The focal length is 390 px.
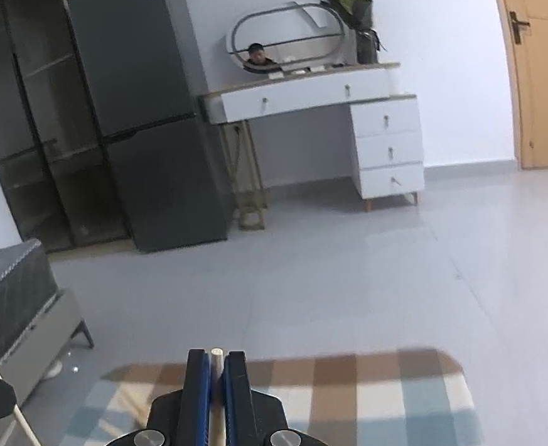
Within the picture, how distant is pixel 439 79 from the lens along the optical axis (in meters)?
2.067

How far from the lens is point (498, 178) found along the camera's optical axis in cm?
215.1

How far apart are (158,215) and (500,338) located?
158.5 cm

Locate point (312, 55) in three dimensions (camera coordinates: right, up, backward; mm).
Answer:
(239, 931, -2014)

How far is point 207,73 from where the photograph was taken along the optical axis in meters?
2.103

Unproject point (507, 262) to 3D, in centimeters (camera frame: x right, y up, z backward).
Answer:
(92.1, -12.6, -131.2)

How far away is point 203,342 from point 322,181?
1418mm

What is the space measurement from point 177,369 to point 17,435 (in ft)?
2.423

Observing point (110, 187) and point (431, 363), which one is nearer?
point (431, 363)

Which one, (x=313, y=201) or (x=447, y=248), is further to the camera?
(x=313, y=201)

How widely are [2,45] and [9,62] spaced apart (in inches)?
4.84

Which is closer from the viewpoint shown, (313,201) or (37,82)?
(37,82)

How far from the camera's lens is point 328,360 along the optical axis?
1.799 ft

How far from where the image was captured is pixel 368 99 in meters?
1.694

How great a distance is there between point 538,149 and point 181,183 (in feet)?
7.644

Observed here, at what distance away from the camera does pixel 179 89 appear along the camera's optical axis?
1.630 metres

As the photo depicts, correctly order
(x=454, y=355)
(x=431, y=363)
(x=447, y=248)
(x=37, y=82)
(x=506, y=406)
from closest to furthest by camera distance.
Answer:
1. (x=431, y=363)
2. (x=506, y=406)
3. (x=454, y=355)
4. (x=447, y=248)
5. (x=37, y=82)

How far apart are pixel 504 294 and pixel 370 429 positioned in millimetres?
985

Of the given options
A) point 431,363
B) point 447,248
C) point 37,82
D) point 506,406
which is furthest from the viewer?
point 37,82

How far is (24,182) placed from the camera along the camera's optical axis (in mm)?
1905

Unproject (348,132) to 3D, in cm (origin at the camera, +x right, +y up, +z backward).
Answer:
(39.3, 47.1, -196.7)

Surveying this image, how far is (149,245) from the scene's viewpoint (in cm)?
192.8

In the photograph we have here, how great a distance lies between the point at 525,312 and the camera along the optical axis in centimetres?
102.9
